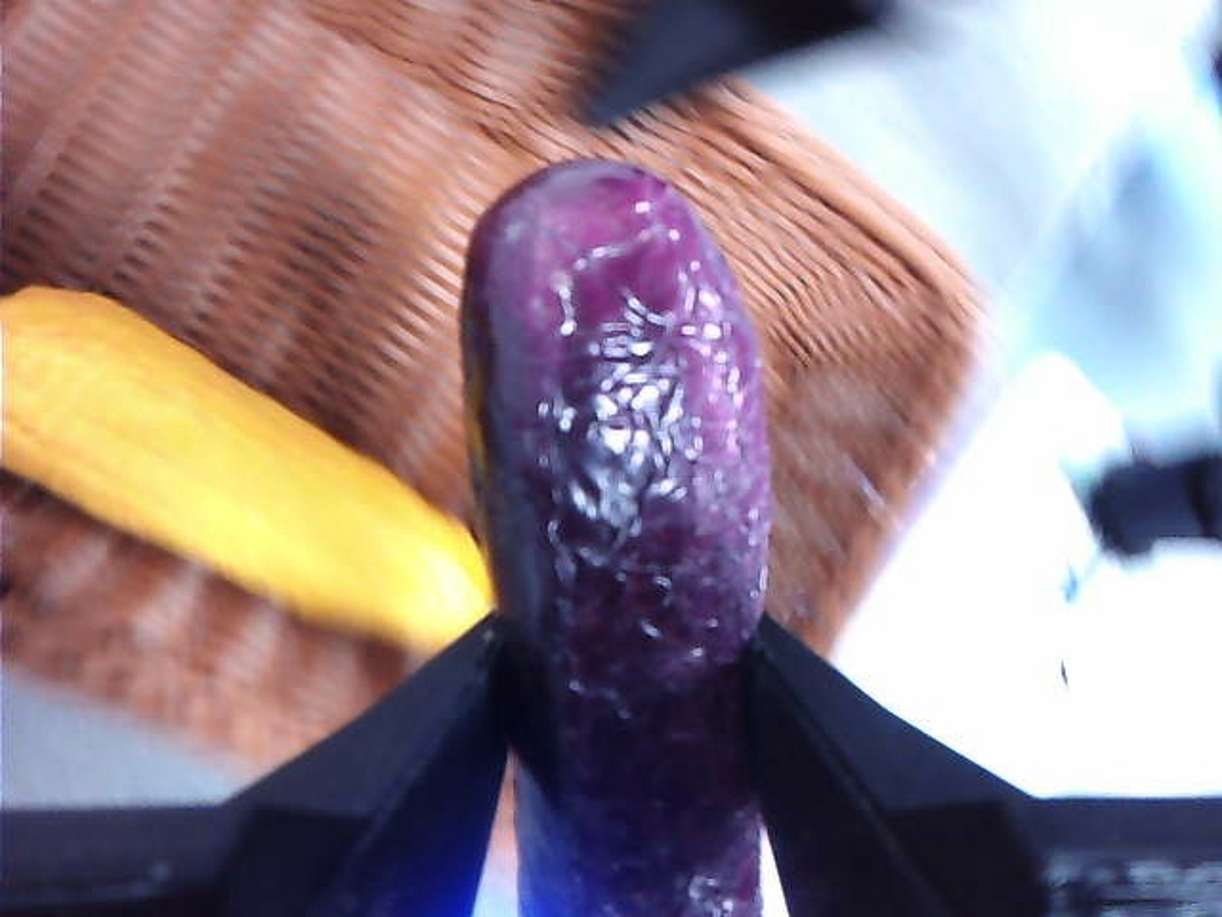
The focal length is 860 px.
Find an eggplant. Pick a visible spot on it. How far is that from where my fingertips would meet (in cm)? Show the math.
Where the fingertips would meet: at (624, 634), depth ≈ 13.3 cm
Eggplant: at (623, 518), depth ≈ 9.4 cm
Forward = object depth − fingertip depth = 9.4 − 13.3 = -3.9 cm
Right of the fingertips ≈ 0.0 cm
Down from the fingertips ≈ -2.0 cm
Distance = √(forward² + right² + down²) = √((-3.9)² + 0.0² + (-2.0)²) = 4.4 cm
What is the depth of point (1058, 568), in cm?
45.3
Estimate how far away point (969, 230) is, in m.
0.473
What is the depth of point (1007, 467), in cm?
45.5
